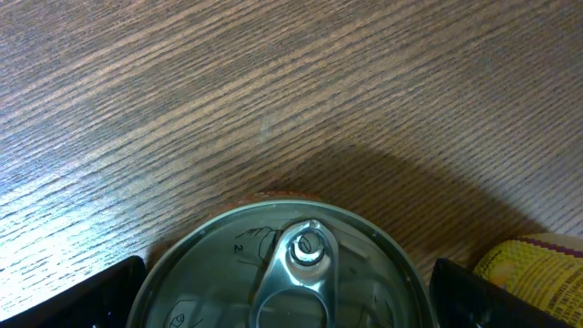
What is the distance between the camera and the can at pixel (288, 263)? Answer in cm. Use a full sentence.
The camera's distance to the can at pixel (288, 263) comes out to 7.6 centimetres.
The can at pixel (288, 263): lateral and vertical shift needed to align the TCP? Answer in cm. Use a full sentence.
To point right at the can at pixel (288, 263), I need to shift 0.0 centimetres right and 1.6 centimetres up.
